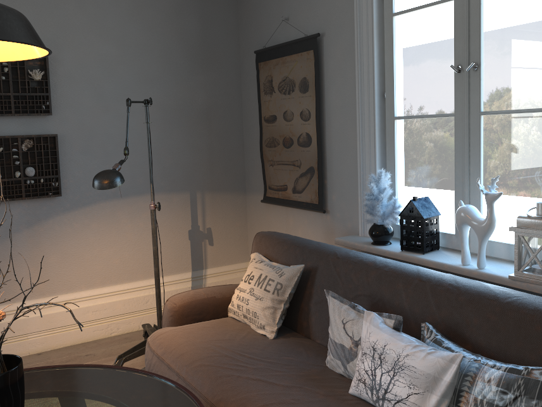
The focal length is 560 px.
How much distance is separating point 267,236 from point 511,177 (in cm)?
134

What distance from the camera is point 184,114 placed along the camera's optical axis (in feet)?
13.8

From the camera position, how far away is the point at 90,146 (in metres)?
3.87

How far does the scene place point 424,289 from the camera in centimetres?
218

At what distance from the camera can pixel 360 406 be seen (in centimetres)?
199

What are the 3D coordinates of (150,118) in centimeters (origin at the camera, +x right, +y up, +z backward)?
(-88, 62, -408)

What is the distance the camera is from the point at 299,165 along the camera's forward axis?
12.5 ft

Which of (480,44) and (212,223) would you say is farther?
(212,223)

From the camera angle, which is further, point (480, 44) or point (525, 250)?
point (480, 44)

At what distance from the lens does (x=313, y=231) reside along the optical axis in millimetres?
3801

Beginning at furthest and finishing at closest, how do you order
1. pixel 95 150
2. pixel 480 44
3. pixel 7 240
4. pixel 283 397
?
pixel 95 150 → pixel 7 240 → pixel 480 44 → pixel 283 397

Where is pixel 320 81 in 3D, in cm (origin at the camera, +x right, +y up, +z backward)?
(32, 78, -356)

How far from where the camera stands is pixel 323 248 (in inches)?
110

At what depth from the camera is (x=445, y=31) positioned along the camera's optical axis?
2744 mm

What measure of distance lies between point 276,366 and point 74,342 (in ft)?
6.85

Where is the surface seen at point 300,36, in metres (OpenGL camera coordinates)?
(0.20, 1.11, -3.70)

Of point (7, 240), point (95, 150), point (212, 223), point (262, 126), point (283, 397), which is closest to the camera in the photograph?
point (283, 397)

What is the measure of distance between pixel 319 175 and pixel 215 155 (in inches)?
42.6

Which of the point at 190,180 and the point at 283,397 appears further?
the point at 190,180

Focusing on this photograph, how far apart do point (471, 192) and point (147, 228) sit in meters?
2.37

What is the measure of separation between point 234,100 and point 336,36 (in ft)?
4.13

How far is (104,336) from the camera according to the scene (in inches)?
158

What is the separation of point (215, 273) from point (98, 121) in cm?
146
